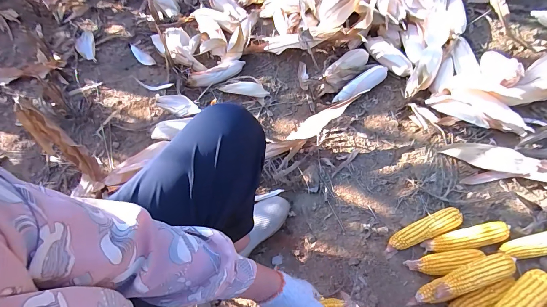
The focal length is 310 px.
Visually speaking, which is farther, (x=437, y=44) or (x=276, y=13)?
(x=276, y=13)

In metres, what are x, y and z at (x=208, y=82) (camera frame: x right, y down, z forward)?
(-0.229, -0.252, 1.084)

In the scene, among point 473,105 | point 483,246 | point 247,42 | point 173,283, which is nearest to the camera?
point 173,283

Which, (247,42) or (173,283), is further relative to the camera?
(247,42)

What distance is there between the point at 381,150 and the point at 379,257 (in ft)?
1.019

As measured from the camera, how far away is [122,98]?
3.784ft

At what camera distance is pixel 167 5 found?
141.2cm

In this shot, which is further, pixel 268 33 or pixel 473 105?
pixel 268 33

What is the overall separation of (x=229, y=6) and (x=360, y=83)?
25.15 inches

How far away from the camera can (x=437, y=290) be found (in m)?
0.623

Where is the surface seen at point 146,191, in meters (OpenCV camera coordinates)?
(-0.177, 0.053, 0.428)

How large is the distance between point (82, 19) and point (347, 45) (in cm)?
124.9

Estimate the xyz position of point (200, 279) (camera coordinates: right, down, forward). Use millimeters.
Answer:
(-99, 172, 416)

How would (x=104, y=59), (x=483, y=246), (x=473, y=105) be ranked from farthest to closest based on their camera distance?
(x=104, y=59) > (x=473, y=105) > (x=483, y=246)

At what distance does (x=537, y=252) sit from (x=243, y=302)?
66.5 cm

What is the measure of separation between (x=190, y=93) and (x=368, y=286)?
0.840 metres

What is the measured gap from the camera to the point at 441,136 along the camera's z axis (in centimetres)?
86.1

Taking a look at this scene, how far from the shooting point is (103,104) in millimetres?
1154

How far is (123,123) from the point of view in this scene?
1.090 meters

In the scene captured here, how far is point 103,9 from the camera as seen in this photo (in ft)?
4.921

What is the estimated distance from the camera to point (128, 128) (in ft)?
3.548

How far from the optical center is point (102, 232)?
0.302 m

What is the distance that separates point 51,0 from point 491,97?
1943 millimetres
